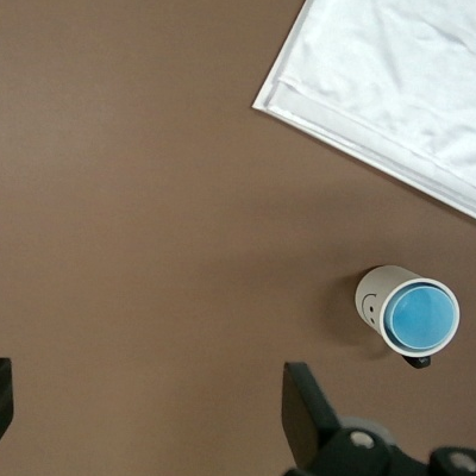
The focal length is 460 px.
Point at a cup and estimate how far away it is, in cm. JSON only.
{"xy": [409, 308], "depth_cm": 53.3}
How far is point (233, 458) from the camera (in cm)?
63.9
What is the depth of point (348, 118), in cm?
58.6
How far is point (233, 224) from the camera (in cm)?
60.3
